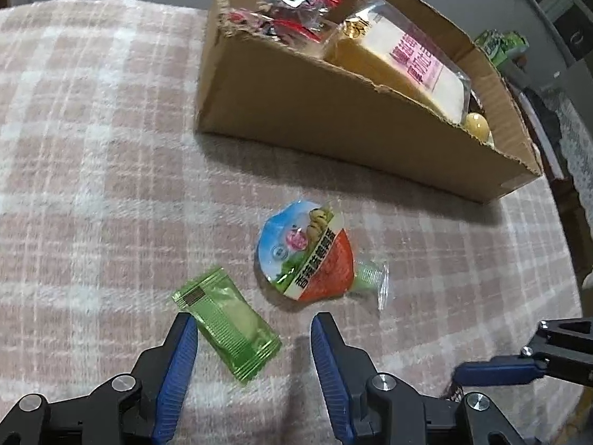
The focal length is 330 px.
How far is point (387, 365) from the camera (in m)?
0.150
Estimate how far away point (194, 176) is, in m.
0.147
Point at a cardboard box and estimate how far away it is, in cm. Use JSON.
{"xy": [263, 91], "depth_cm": 12.4}
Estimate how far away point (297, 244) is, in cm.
13.4
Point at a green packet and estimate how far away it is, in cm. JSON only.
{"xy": [237, 333], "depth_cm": 13.0}
